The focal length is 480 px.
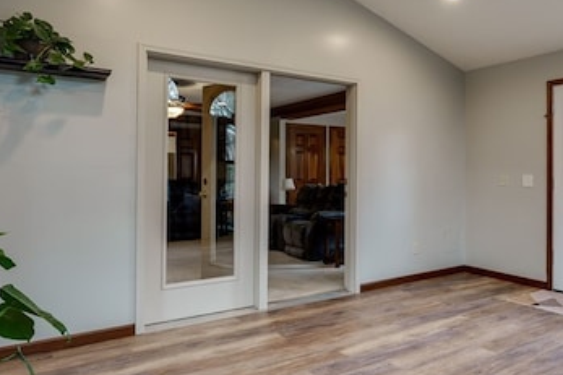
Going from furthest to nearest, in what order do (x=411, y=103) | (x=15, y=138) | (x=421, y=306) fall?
(x=411, y=103), (x=421, y=306), (x=15, y=138)

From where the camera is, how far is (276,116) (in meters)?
9.26

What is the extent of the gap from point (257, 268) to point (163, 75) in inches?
68.1

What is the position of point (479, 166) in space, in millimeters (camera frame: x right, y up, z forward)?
(2264, 240, 5132)

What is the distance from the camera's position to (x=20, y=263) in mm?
3401

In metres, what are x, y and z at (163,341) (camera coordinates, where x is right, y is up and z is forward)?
(-0.77, -1.05, 3.56)

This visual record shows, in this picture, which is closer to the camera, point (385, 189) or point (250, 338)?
point (250, 338)

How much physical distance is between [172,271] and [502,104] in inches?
145

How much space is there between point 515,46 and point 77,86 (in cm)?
385

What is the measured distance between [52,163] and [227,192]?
1255 millimetres

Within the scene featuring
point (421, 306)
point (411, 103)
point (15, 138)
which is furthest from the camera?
point (411, 103)

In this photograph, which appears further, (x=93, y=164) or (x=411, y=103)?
(x=411, y=103)

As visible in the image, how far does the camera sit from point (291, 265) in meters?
6.24

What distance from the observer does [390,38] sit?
15.6 feet

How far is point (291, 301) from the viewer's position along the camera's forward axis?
4.42m

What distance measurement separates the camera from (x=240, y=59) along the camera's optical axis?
4.01 meters

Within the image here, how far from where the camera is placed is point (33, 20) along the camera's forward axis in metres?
3.26

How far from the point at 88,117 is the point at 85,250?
0.90 metres

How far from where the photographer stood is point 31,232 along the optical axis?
135 inches

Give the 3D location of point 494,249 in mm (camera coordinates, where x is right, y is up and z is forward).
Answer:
(2359, -689, 4983)

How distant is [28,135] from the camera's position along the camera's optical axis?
11.1 ft

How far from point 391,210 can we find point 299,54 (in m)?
1.80
